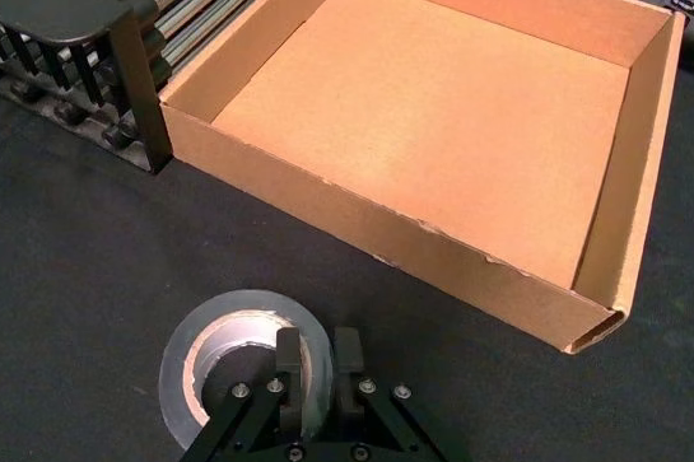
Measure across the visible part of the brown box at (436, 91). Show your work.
Actual size ~ 20.3 cm
Opposite edges: (256, 1), (650, 198)
Size in the image = sqrt((650 - 256)**2 + (198 - 1)**2) = 441 px
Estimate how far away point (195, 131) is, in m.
0.22
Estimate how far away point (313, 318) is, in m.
0.19
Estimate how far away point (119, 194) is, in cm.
23.9
